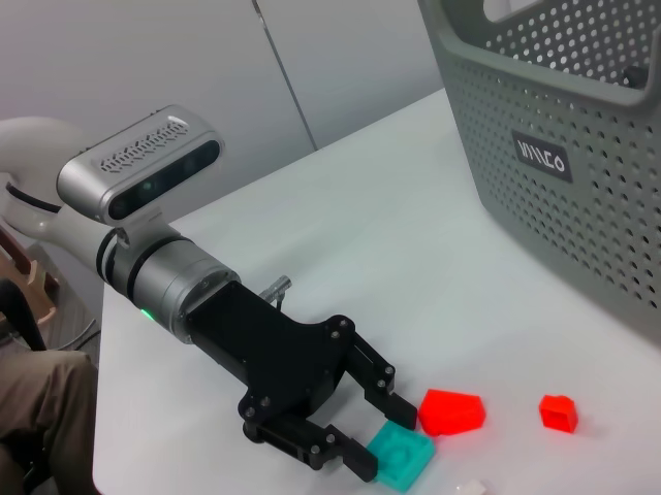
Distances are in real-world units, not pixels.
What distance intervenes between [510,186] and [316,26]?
1.555ft

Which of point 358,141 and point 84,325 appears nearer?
point 358,141

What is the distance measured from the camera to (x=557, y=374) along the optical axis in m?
0.368

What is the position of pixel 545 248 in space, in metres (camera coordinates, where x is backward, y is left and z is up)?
(-0.422, -0.140, 0.002)

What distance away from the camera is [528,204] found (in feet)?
1.359

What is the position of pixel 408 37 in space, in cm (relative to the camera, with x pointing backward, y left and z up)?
(-84.2, -9.6, 28.6)

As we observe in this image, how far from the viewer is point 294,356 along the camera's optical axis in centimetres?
36.2

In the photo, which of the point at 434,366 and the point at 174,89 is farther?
the point at 174,89

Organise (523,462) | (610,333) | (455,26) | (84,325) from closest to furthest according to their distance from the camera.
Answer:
(523,462), (610,333), (455,26), (84,325)

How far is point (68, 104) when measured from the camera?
2.593ft

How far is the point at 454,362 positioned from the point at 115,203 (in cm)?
22.9

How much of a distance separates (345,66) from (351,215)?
302mm

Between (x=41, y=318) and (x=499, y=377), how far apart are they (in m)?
2.439

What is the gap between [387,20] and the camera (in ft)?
2.709

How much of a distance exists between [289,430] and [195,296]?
0.341ft

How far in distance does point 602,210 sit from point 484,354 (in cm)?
12.1

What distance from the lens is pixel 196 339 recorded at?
1.263ft

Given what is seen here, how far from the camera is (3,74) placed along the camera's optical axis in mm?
758

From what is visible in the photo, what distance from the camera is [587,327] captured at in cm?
38.9

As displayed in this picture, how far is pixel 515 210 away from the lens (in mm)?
444

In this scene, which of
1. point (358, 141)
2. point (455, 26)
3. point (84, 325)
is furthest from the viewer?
point (84, 325)

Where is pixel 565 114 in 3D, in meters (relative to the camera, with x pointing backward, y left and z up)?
(-0.318, -0.115, 0.068)

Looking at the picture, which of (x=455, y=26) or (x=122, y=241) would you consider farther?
(x=455, y=26)
